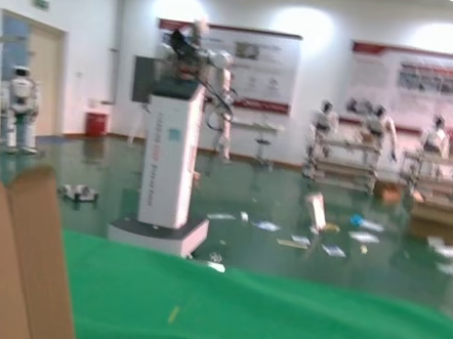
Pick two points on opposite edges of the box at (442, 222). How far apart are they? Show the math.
True size ≈ 39.0 cm
Edges: (439, 237), (448, 202)
Size in the image = √((448 − 439)² + (237 − 202)²) = 36 px
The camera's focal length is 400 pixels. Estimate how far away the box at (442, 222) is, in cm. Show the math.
Depth = focal length × true size ÷ size in the image = 400 × 39.0 ÷ 36 = 433.3 cm
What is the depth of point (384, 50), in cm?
734.2
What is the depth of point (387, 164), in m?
7.449
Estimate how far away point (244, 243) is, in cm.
348.6
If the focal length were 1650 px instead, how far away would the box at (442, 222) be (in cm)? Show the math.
Depth = focal length × true size ÷ size in the image = 1650 × 39.0 ÷ 36 = 1787.5 cm
